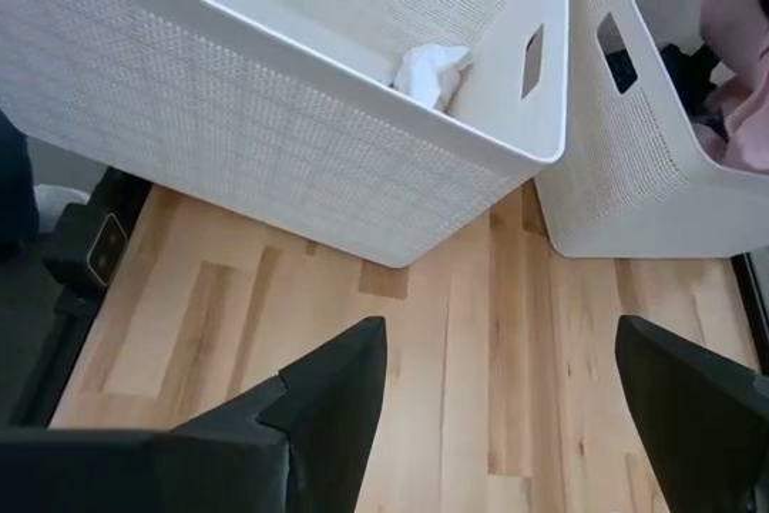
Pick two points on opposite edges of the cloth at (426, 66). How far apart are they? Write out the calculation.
Real span ≈ 6.5 cm
Edges: (405, 55), (458, 83)
Span in the image = √((458 − 405)² + (83 − 55)²) = 60 px
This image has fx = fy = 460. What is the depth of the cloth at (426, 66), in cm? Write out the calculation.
Distance from the camera = focal length × real span / span in the image = 460 × 6.5 / 60 = 49.8 cm
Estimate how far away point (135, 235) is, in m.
0.364
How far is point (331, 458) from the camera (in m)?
0.071
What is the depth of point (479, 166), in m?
0.279
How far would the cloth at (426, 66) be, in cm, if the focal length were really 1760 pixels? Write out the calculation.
Distance from the camera = focal length × real span / span in the image = 1760 × 6.5 / 60 = 190.7 cm
